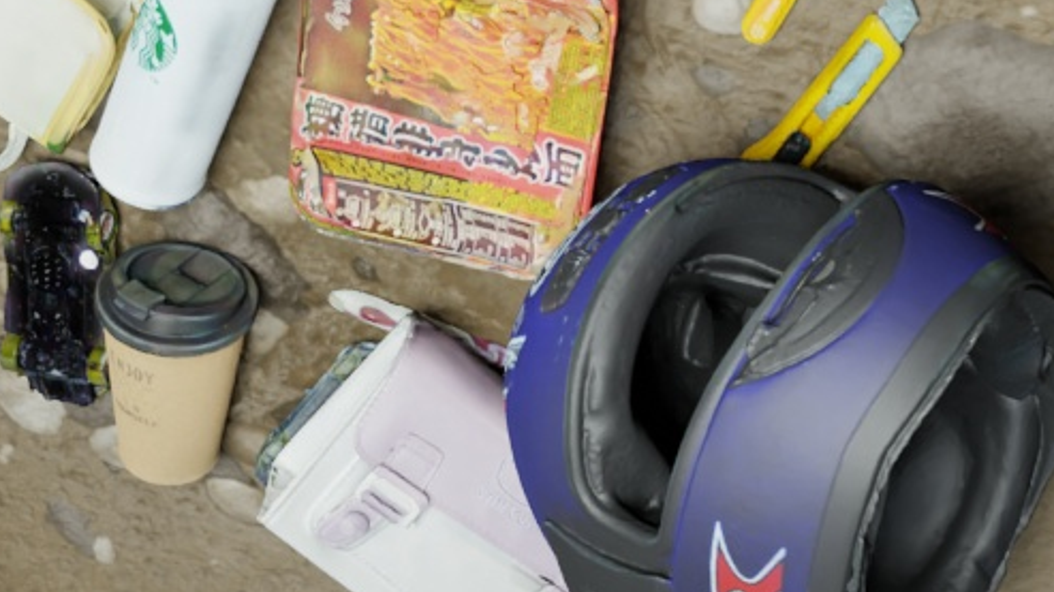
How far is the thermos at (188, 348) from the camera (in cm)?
113.9
